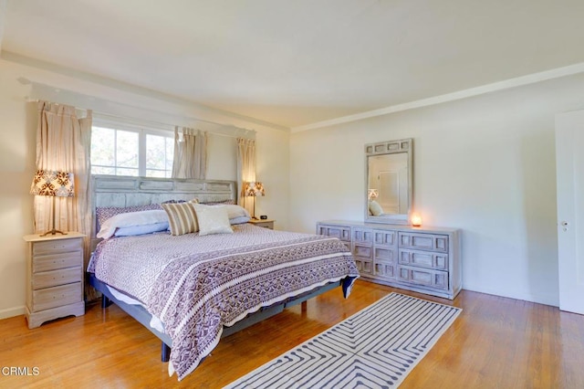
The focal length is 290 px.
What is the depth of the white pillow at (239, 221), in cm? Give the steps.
Edges: (229, 222), (250, 218)
True size ≈ 29.1 cm
Size in pixels = √((250 − 229)² + (222 − 218)²) = 21 px
Depth = focal length × true size / size in pixels = 290 × 29.1 / 21 = 401.9 cm
